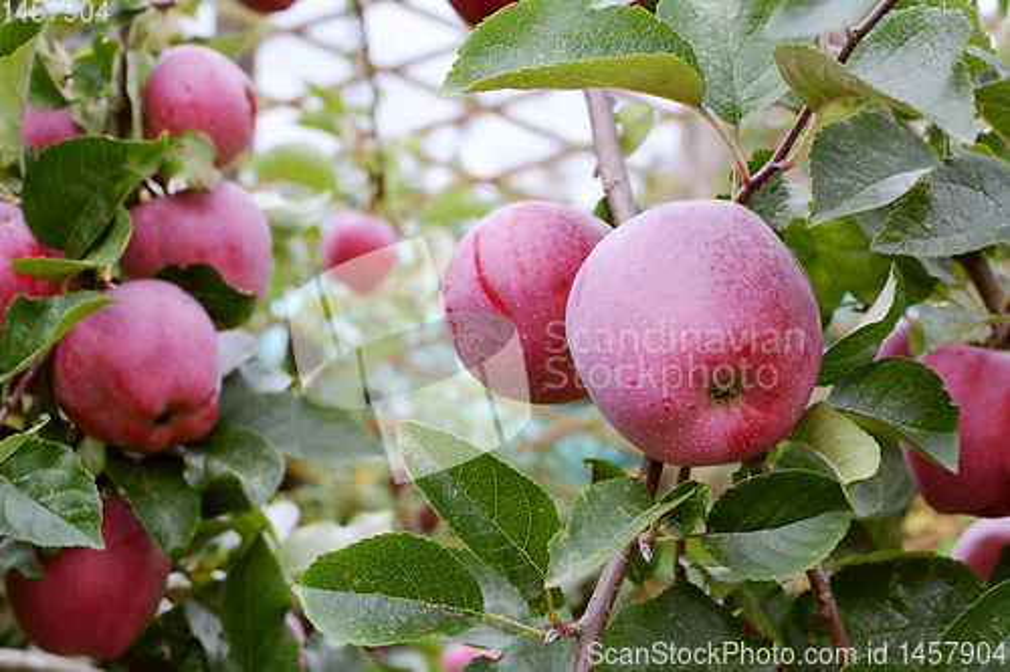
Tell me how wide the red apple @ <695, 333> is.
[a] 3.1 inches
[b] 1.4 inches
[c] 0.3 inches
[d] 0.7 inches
a
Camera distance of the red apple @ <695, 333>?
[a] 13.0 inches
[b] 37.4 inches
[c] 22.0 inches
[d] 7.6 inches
a
